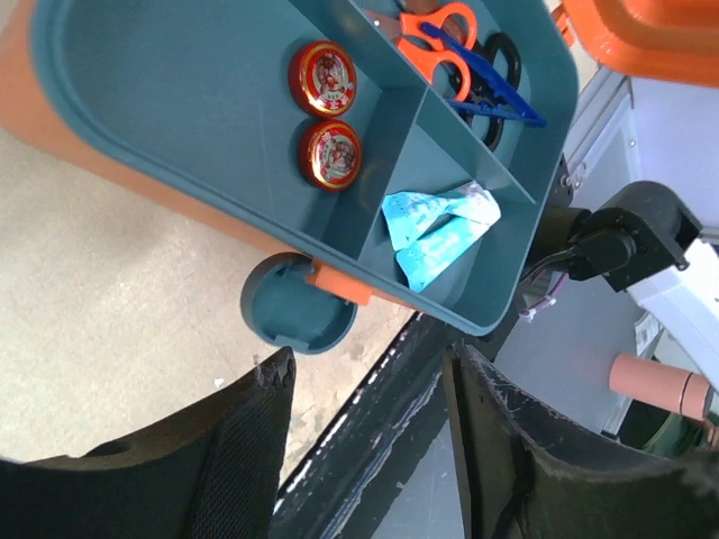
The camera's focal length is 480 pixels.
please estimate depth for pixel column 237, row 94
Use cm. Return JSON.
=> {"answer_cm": 15.8}
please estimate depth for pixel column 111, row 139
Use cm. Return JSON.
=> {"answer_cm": 11.5}
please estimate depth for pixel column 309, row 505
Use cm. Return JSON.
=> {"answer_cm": 35.4}
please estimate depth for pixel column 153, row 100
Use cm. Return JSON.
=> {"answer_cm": 14.2}
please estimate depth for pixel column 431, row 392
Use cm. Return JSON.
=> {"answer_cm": 42.1}
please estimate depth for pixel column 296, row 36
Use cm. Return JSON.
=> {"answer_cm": 16.8}
